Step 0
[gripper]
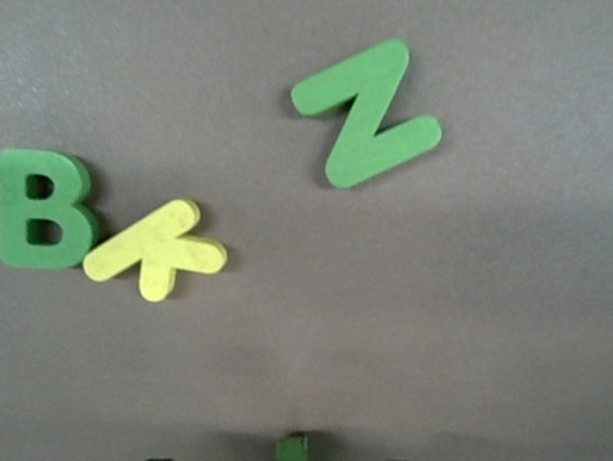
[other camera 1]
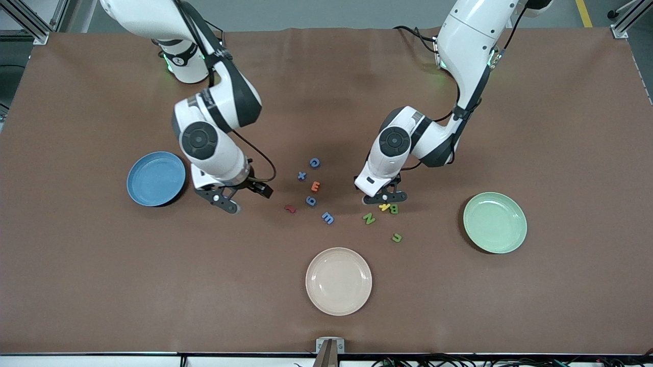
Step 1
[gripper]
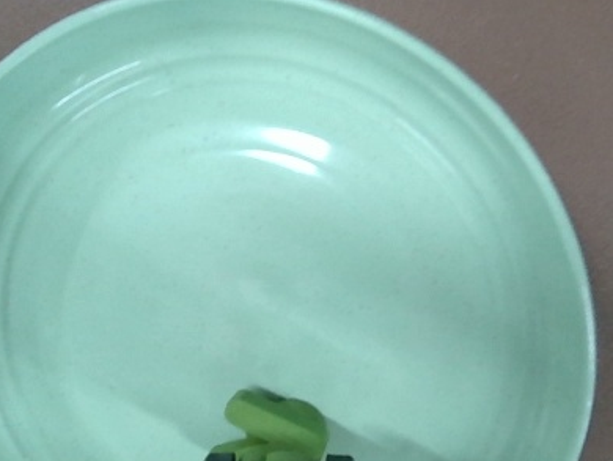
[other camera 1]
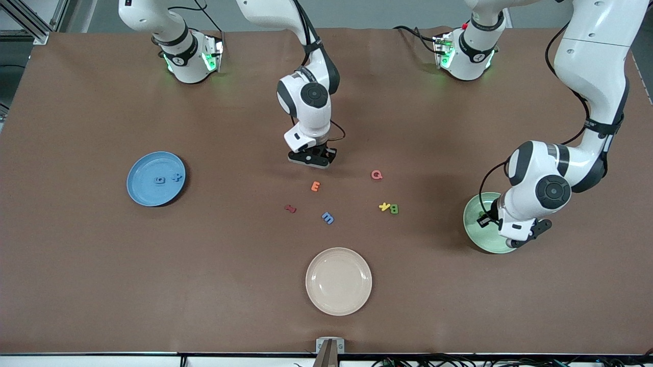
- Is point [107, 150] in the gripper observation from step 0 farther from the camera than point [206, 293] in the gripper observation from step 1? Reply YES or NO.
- NO
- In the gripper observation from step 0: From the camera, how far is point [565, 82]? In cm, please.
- Approximately 16.2 centimeters
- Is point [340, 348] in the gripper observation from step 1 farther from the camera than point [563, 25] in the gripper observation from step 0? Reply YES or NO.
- YES
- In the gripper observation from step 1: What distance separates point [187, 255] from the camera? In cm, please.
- Approximately 18.8 centimeters
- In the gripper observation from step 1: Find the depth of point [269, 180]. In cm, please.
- Approximately 18.2 centimeters
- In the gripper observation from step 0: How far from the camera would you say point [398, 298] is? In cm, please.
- Approximately 16.8 centimeters
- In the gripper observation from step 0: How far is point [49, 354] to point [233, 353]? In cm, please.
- Approximately 5.2 centimeters
